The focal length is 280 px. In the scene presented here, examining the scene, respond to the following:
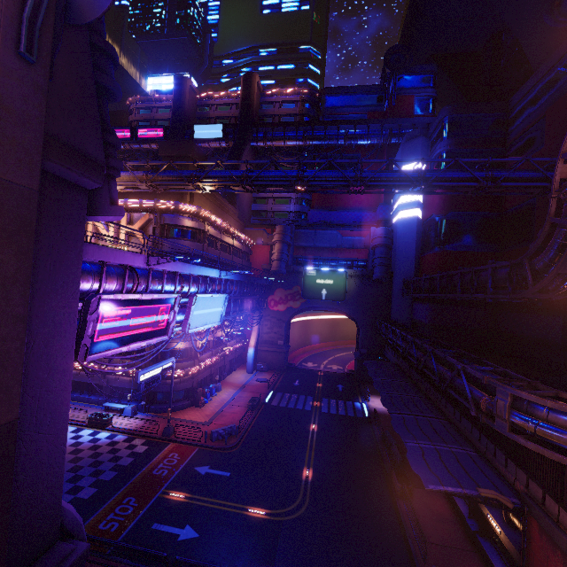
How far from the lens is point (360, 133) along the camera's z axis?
5394 centimetres

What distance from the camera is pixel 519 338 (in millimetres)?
33125

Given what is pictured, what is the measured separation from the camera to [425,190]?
2455cm

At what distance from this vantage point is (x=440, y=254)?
38.1m

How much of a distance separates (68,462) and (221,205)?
33539mm

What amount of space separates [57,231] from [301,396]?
35.8 metres

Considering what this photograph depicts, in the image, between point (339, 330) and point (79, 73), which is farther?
point (339, 330)

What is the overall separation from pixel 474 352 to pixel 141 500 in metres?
37.6

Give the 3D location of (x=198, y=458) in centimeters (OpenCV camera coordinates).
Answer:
(-707, 1462, 2369)

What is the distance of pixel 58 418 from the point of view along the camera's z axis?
33.3 feet

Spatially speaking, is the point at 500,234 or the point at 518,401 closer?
the point at 518,401

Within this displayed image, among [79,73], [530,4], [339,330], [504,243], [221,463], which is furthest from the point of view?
[339,330]

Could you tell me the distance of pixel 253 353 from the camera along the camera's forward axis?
156ft

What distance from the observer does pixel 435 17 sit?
5725 cm

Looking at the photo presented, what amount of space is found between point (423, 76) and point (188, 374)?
65996 millimetres

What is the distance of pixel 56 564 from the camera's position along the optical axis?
32.9 ft

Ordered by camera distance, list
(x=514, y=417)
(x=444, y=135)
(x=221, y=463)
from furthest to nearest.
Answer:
(x=444, y=135) > (x=221, y=463) > (x=514, y=417)

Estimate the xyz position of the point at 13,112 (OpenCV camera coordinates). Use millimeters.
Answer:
(-6795, -4318, 7141)

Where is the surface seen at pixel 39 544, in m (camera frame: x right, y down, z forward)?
(-8.41, 8.99, 9.77)

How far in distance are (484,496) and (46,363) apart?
61.2 feet

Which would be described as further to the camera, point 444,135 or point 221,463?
point 444,135

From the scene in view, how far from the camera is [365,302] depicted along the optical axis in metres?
48.4

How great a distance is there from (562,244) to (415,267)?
3037 centimetres
